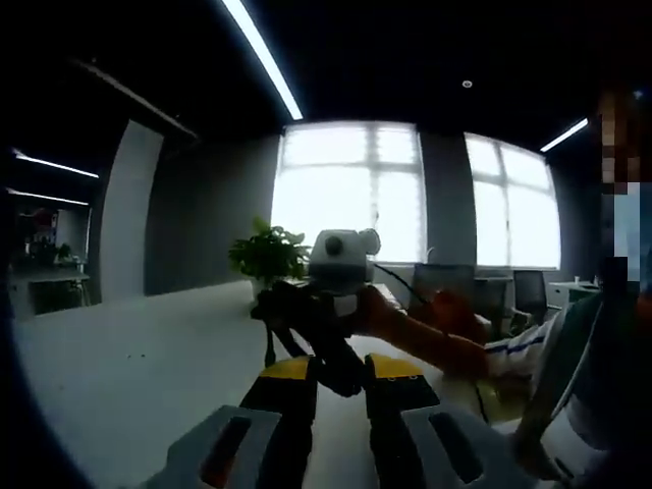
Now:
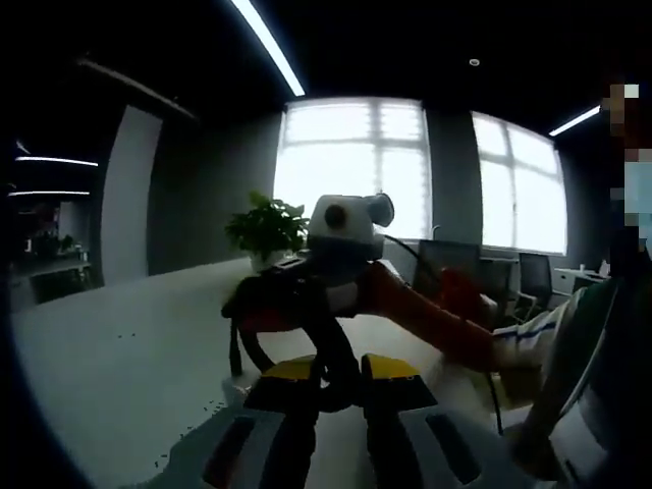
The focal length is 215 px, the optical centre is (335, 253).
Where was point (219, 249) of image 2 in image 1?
[217, 269]
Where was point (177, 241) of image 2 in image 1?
[175, 260]
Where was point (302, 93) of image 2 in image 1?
[300, 116]
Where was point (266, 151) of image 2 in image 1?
[264, 173]
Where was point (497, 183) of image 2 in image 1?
[491, 203]
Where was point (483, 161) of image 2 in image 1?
[476, 182]
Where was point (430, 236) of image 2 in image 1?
[425, 259]
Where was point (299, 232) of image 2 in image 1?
[299, 259]
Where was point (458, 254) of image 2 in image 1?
[453, 275]
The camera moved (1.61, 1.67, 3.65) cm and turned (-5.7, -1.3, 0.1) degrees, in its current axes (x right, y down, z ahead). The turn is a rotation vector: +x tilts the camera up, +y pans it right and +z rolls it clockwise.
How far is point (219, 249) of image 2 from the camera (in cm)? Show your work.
Match in image 1: (217, 269)
Lens distortion: too large to triangulate
Estimated depth: about 225.7 cm
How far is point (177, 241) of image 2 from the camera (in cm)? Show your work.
Match in image 1: (175, 260)
Lens distortion: too large to triangulate
Estimated depth: about 226.6 cm
